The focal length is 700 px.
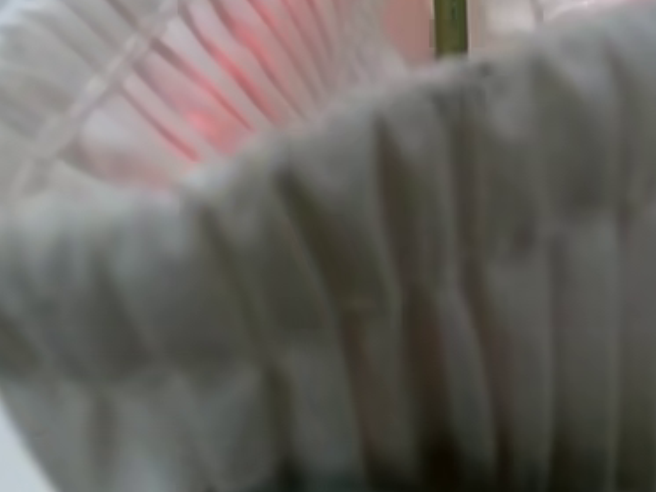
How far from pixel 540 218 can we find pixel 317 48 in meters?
0.077

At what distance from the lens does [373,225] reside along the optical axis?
69 mm

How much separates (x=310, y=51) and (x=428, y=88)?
0.073m

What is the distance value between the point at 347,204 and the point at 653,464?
5.1 cm

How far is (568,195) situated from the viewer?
7.1 centimetres

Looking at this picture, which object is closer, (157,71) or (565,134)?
(565,134)

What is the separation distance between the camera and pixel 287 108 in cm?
12.6

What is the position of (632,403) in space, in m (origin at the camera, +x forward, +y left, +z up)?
(0.080, -0.036, -0.019)

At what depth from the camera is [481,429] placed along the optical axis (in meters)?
0.078

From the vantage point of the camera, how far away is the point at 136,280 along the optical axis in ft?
0.223

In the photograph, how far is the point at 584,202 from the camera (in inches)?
2.81

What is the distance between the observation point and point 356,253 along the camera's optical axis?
0.070 meters

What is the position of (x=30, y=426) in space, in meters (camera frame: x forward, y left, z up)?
(0.080, 0.032, -0.019)

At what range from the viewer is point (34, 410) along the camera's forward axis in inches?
3.10

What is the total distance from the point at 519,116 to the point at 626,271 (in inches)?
0.91

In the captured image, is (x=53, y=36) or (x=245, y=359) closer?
(x=245, y=359)

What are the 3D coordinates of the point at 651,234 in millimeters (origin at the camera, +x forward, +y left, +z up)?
(75, -36, 1)

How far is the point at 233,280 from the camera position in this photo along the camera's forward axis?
70mm

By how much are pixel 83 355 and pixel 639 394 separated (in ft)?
0.202
